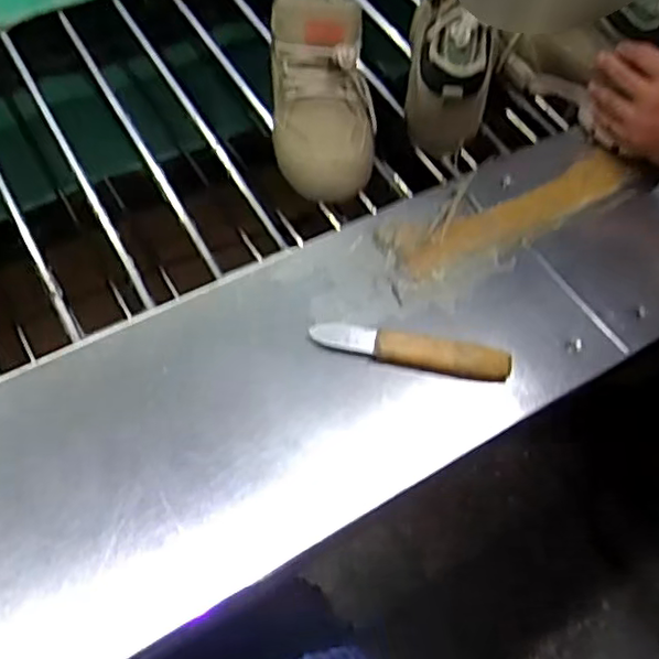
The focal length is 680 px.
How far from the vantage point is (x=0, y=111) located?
118.8 cm

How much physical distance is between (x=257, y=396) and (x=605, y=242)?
1.170 ft

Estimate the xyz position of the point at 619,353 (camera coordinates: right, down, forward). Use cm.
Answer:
(24.4, 2.0, 57.1)

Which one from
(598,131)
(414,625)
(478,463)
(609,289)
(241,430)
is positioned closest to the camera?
(241,430)

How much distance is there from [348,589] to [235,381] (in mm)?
734

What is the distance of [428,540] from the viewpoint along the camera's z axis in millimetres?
1182

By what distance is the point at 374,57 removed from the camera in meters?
1.376

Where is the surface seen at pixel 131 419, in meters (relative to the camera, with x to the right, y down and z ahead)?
(-0.150, 0.068, 0.513)

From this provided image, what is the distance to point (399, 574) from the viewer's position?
1163 millimetres

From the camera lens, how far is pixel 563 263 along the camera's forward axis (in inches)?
24.48

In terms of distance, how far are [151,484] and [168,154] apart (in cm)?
80.7

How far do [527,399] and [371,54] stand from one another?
40.80 inches

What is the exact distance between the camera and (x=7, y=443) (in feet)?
1.603

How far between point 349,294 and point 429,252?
0.087 metres

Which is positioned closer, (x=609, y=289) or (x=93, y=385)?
(x=93, y=385)

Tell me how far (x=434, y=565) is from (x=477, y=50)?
851 millimetres

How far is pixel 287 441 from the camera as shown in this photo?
50.5 centimetres

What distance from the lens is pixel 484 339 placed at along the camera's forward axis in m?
0.575

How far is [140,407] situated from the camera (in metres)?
0.519

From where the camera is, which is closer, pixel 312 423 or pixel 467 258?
pixel 312 423

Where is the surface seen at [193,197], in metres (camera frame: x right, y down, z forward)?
(-0.242, -0.234, 1.206)

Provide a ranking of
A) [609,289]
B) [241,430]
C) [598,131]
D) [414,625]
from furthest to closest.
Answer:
[414,625]
[598,131]
[609,289]
[241,430]
